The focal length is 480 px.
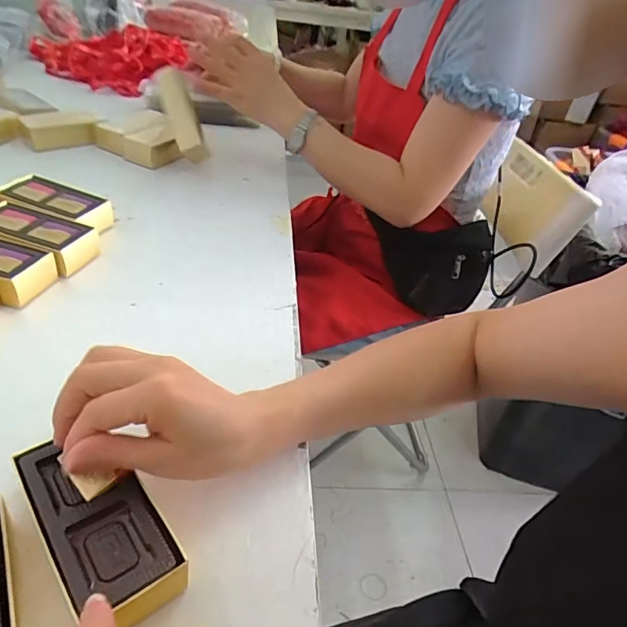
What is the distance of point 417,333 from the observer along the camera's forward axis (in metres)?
0.395

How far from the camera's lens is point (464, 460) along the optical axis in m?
1.291

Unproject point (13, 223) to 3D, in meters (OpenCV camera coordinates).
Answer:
(-0.301, -0.090, 0.470)

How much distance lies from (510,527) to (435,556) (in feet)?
0.693

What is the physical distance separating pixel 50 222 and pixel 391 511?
3.145ft

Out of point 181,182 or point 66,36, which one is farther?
point 66,36

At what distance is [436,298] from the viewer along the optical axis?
2.744 feet

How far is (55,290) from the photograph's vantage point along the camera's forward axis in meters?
0.441

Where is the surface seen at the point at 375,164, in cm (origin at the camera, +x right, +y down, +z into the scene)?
(8.3, -20.4, 67.6)

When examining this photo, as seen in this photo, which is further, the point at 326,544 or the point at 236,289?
the point at 326,544

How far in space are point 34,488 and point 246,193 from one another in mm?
492

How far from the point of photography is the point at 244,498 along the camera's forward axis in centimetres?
30.4

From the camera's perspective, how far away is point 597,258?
86.6 cm

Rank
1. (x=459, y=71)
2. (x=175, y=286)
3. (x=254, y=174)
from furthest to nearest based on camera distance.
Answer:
1. (x=254, y=174)
2. (x=459, y=71)
3. (x=175, y=286)

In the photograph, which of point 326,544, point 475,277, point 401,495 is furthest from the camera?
point 401,495

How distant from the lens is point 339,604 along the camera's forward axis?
3.124 ft

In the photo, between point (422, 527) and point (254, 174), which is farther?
point (422, 527)

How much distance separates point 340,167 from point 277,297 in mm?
267

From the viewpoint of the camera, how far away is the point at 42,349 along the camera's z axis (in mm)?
387

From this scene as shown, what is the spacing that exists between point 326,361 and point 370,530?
0.445 meters

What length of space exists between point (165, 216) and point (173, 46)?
1.932 feet

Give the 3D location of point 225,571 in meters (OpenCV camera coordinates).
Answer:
(-0.051, 0.150, 0.269)

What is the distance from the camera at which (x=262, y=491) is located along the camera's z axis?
12.23 inches
